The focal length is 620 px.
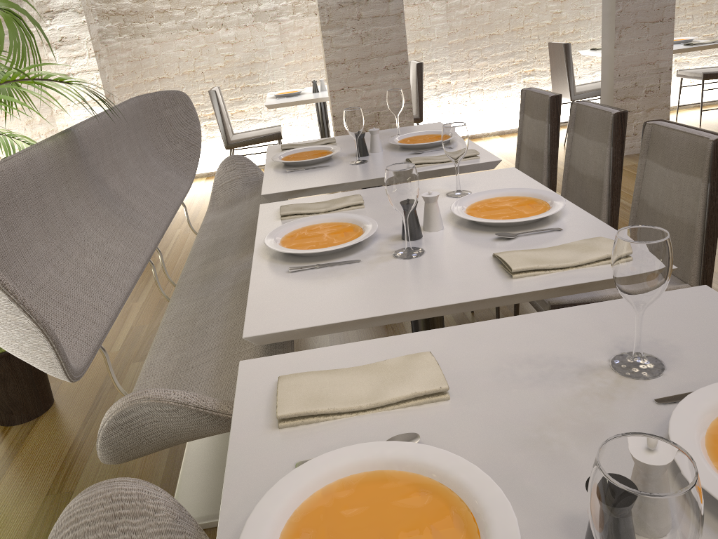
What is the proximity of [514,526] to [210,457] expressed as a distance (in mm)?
1591

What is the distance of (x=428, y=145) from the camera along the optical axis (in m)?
2.74

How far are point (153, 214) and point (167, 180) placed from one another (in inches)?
20.5

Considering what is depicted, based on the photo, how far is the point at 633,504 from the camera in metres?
0.47

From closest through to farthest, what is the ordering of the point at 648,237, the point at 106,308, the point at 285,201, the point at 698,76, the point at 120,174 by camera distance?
the point at 648,237 → the point at 106,308 → the point at 285,201 → the point at 120,174 → the point at 698,76

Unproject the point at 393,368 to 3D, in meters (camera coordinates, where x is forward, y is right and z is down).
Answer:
(1.06, 0.06, 0.21)

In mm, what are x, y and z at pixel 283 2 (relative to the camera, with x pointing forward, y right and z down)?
(5859, -711, -2271)

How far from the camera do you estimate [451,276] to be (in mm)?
1427

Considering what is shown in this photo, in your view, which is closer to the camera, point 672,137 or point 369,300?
point 369,300

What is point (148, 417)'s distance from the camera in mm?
1284

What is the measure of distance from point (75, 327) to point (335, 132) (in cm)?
342

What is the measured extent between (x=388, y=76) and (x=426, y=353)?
12.9ft

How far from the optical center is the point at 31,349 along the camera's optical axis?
1260 millimetres

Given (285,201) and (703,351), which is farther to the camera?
(285,201)

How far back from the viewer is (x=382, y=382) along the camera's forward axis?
1023 mm

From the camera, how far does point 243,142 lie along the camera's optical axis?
539 cm

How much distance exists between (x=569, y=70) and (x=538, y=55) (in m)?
0.85

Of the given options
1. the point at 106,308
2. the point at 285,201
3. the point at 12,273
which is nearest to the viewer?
the point at 12,273

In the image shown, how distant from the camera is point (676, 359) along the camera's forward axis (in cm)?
101

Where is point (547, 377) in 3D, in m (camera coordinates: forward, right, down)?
(1.01, 0.31, 0.22)

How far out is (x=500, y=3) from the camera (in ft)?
20.0

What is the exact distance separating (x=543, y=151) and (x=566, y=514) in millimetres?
2408

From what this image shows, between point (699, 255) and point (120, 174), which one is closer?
point (699, 255)
